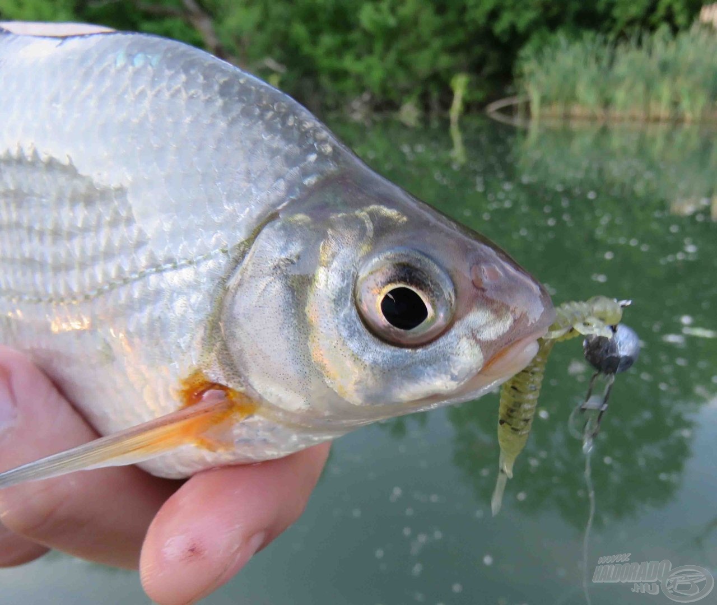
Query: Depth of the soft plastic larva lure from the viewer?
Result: Its depth is about 123 millimetres.
